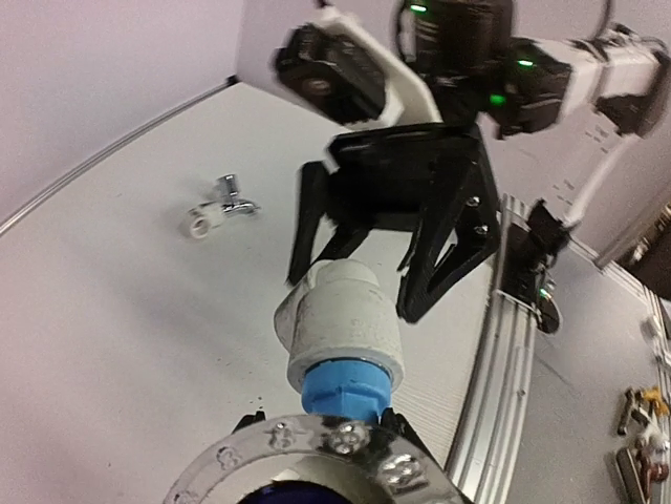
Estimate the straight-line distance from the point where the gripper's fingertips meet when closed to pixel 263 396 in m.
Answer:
0.316

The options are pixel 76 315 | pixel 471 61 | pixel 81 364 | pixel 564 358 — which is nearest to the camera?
pixel 471 61

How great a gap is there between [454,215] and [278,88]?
2.575ft

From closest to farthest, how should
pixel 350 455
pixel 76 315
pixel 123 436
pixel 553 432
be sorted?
pixel 350 455 < pixel 123 436 < pixel 76 315 < pixel 553 432

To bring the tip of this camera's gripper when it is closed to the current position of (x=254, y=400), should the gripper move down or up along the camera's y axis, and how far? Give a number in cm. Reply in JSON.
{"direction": "down", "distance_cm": 12.2}

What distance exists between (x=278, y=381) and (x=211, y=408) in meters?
0.085

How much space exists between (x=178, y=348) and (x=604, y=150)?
0.626m

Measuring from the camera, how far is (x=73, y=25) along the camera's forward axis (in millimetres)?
377

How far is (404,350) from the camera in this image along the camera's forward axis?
46.2cm

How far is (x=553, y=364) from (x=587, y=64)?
467mm

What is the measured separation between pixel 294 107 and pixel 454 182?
71.5cm

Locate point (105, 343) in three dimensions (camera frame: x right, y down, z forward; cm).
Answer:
(-26.5, 11.7, 36.1)

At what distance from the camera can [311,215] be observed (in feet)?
0.699

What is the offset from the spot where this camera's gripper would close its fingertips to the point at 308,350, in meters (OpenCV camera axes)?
(-0.005, -0.022, 0.006)

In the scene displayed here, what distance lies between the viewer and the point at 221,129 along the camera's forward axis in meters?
0.676

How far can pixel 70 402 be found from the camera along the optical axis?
304 mm

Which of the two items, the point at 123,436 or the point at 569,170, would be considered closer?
the point at 123,436

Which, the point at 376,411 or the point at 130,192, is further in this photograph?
the point at 130,192

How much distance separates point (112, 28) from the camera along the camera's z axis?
1.468 ft

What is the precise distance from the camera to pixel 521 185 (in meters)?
0.708

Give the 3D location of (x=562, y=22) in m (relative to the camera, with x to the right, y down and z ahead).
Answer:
(0.428, -0.404, 0.462)

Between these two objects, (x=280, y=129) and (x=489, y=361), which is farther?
(x=280, y=129)

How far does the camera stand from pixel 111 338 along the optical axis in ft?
1.207

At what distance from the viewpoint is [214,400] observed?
0.360m

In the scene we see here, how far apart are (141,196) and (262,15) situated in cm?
53.1

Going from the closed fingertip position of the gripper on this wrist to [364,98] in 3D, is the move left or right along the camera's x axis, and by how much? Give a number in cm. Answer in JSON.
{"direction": "right", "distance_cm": 1.9}

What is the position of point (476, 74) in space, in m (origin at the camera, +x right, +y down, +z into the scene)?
(0.099, -0.114, 0.204)
